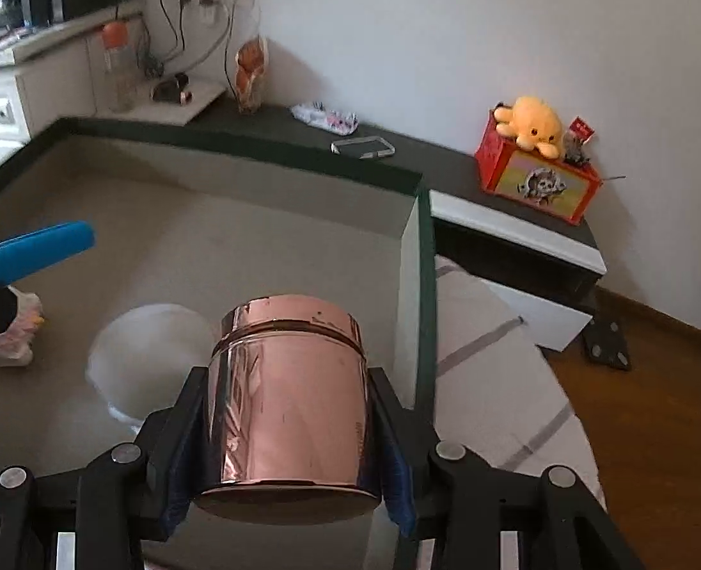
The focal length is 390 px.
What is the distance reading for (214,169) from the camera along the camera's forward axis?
0.251 m

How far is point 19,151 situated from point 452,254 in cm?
90.7

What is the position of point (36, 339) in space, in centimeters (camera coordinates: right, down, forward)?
(-16.5, 3.0, 16.0)

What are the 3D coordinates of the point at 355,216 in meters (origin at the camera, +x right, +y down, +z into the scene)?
(0.004, -0.046, 0.267)

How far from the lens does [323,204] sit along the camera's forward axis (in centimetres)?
26.3

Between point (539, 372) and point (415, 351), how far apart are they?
0.111 metres

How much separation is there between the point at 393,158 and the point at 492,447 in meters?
0.907

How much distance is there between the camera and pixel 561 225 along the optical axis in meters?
0.972

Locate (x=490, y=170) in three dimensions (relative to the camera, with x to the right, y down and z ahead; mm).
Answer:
(378, -293, 966)

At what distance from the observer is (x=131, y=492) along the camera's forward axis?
6.1 centimetres

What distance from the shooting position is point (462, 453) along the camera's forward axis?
77mm

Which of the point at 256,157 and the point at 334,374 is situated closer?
the point at 334,374

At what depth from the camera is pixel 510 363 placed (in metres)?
0.223

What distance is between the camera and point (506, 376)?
0.216m

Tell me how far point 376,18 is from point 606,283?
1.290 metres

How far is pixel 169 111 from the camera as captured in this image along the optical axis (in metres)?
0.896

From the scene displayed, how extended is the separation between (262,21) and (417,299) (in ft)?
3.520

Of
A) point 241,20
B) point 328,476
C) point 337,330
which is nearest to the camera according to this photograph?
point 328,476

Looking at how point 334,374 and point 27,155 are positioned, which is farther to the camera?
point 27,155

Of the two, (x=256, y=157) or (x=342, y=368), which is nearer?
(x=342, y=368)

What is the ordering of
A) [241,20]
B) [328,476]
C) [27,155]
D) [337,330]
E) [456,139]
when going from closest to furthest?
[328,476]
[337,330]
[27,155]
[241,20]
[456,139]

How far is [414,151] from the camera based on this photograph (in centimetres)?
104.5

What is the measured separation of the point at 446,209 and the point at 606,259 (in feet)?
2.907
